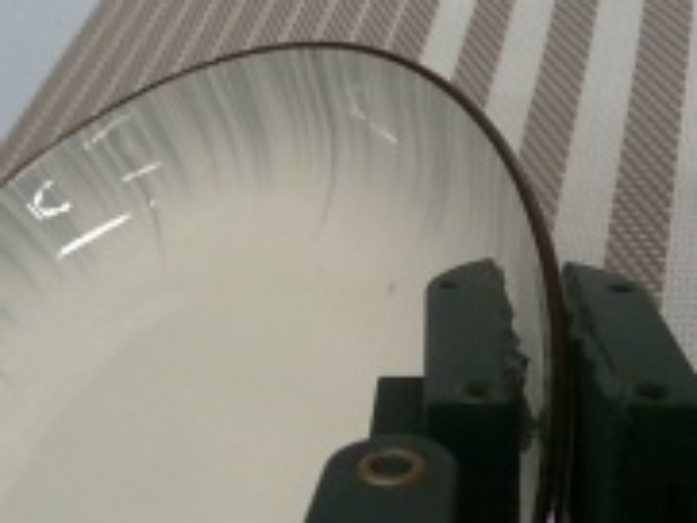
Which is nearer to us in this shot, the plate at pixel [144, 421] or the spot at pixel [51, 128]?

The plate at pixel [144, 421] is nearer the lens.

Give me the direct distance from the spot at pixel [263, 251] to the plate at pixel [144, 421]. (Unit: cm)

Around 4.4 cm.

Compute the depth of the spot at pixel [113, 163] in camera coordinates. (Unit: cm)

20.0 cm from the camera.

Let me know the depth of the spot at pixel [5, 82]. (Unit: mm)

321 mm.

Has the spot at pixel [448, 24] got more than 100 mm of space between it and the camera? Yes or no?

yes

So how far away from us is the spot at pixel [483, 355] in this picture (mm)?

Estimated at 82 mm.

